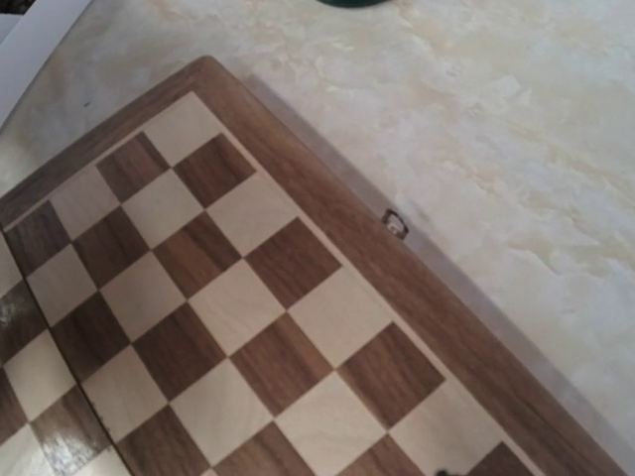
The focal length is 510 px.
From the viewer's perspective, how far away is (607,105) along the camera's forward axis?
0.255m

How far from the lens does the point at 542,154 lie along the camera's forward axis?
0.809 ft

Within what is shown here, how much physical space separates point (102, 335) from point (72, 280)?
0.032 m

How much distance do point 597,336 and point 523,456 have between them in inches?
2.85

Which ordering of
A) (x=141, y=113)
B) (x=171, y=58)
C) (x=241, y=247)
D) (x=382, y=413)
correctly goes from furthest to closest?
(x=171, y=58), (x=141, y=113), (x=241, y=247), (x=382, y=413)

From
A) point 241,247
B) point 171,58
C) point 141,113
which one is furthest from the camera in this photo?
point 171,58

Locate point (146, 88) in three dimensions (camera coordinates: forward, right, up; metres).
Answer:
(0.294, -0.101, 0.091)

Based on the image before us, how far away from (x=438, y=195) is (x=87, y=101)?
0.219 m

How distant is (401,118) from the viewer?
26.4 cm

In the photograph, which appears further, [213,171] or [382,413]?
[213,171]

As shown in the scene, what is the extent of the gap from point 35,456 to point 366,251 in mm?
164

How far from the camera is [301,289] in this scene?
0.205m

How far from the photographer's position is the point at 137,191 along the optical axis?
233mm

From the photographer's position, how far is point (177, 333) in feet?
0.664

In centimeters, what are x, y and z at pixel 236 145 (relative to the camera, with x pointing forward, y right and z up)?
(23.8, -3.6, 4.4)

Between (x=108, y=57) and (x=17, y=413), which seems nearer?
(x=17, y=413)

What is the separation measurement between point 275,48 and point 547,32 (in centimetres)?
16.7

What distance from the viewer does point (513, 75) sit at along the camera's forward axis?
0.269 meters

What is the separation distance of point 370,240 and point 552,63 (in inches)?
6.51

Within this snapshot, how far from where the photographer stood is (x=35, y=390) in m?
0.198

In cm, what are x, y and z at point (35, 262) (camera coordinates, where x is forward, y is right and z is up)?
(22.3, -13.2, -1.1)

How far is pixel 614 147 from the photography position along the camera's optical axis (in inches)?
9.60
